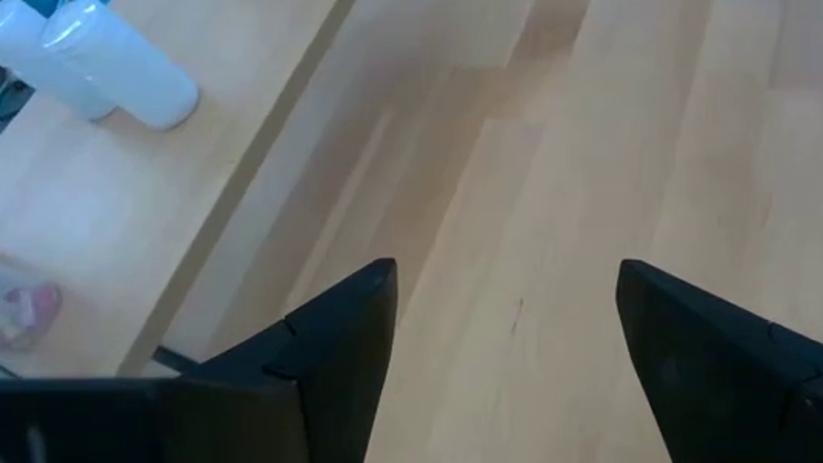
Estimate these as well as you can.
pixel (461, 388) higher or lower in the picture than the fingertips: lower
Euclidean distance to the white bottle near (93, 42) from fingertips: 9 in
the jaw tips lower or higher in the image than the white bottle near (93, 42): lower
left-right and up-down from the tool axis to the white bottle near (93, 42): left 7 in and up 2 in
